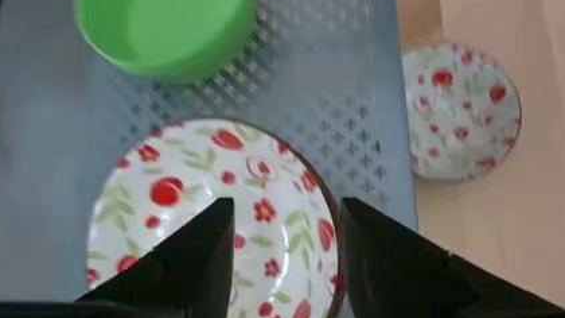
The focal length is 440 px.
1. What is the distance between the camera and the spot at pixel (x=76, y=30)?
Somewhere near 1.606 m.
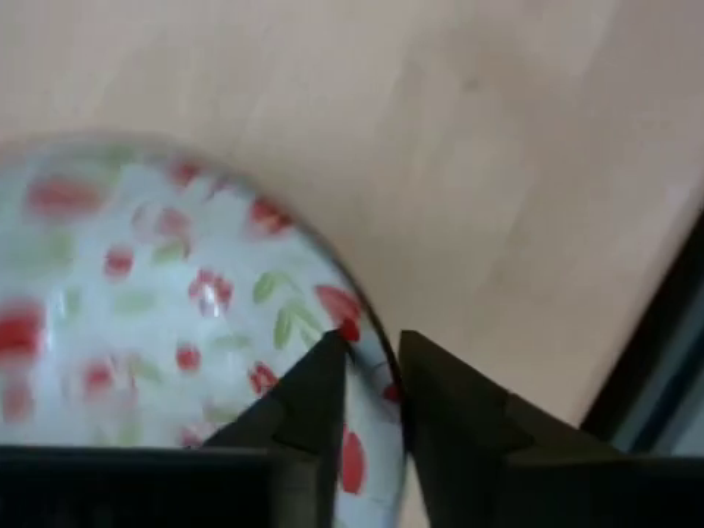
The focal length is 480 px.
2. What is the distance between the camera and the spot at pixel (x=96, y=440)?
Somewhere near 0.125 m.
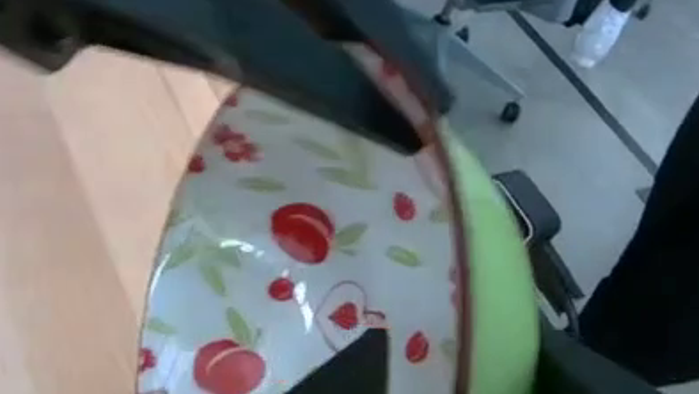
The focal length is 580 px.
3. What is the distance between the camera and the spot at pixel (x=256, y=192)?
Somewhere near 0.164 m.
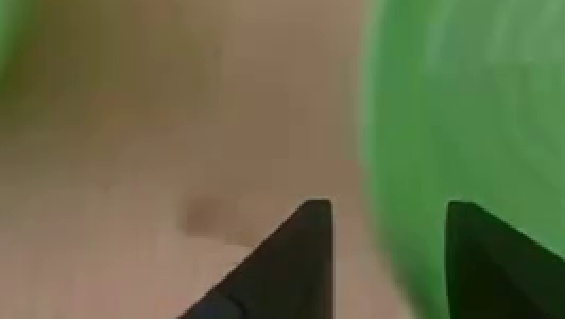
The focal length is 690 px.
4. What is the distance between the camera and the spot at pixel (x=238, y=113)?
Somewhere near 0.141 m.
